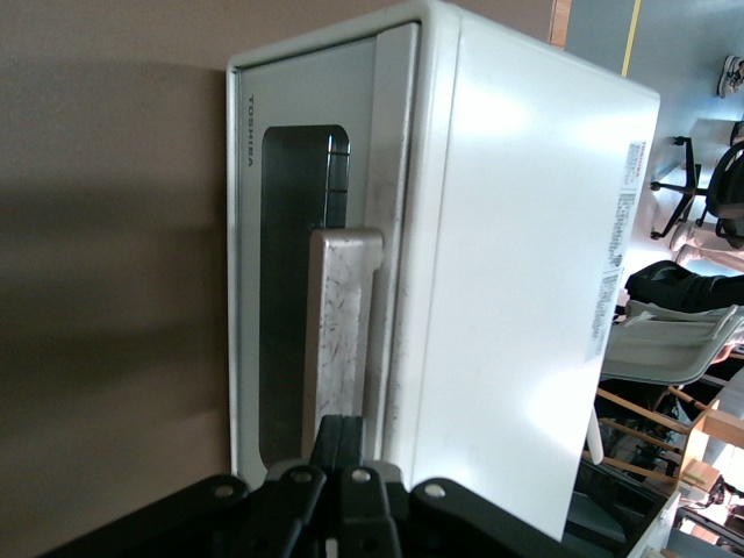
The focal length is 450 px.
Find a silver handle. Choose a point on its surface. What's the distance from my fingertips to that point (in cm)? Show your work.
Where the fingertips would meet: pixel (349, 433), depth ≈ 15.5 cm
Silver handle: pixel (344, 255), depth ≈ 16.5 cm
Ahead = object depth - fingertip depth = 16.5 - 15.5 = 1.0 cm
Right of the fingertips ≈ -0.2 cm
Down from the fingertips ≈ -6.2 cm
Straight-line distance = √(ahead² + right² + down²) = √(1.0² + (-0.2)² + (-6.2)²) = 6.3 cm
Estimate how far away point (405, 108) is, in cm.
15.8
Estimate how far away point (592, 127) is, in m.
0.223
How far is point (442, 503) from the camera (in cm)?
9.6
